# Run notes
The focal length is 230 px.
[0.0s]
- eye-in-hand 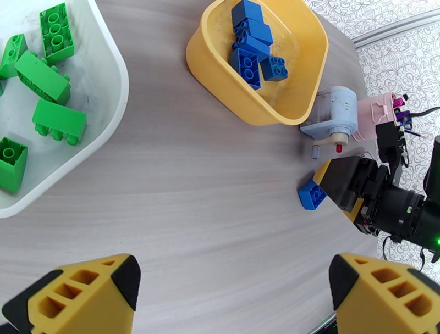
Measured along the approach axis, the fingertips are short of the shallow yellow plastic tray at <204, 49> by 163 millimeters.
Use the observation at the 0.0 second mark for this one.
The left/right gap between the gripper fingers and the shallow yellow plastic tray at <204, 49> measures 22 millimeters to the left.
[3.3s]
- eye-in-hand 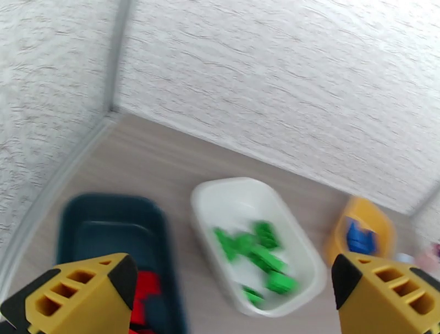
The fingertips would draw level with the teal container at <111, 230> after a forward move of 185 millimeters.
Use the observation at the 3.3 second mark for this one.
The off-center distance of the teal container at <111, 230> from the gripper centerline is 191 millimeters to the left.
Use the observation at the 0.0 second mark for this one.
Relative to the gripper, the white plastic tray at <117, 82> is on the left.
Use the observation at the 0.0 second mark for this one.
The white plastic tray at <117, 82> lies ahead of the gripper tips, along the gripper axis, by 97 millimeters.
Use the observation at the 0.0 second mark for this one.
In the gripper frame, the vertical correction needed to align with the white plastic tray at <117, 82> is 69 millimeters up.
